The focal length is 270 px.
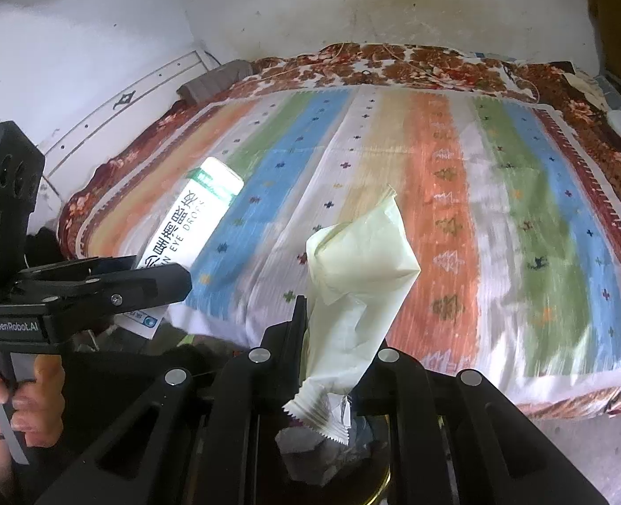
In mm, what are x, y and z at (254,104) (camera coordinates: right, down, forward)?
(-213, -536, 879)

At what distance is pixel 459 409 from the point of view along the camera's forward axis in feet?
0.187

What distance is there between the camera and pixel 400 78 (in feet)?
2.686

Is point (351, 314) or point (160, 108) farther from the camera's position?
point (160, 108)

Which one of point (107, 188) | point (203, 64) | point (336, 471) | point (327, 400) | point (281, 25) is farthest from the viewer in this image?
point (203, 64)

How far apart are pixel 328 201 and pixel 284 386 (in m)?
0.403

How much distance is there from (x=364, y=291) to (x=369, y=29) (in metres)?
1.312

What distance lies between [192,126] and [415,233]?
0.930 metres

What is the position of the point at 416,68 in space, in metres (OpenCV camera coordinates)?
(0.406, -0.710, 0.824)

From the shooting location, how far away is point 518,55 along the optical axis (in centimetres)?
66.7

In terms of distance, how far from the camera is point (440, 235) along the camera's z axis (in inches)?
14.25

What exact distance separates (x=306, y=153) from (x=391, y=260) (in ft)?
1.699

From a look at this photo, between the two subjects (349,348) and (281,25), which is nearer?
(349,348)

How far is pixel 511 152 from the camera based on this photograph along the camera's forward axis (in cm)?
45.0

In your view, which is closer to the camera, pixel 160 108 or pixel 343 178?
pixel 343 178

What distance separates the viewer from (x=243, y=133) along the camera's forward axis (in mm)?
724

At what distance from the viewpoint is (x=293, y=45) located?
1.087 m

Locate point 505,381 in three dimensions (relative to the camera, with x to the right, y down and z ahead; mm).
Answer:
(228, 157, 234)

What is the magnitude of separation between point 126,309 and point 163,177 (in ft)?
2.279

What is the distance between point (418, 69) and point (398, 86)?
195 millimetres

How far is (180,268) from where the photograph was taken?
121 mm

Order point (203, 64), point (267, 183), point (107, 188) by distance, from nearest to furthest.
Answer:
point (267, 183), point (107, 188), point (203, 64)

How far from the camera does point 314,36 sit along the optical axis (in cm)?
101.6
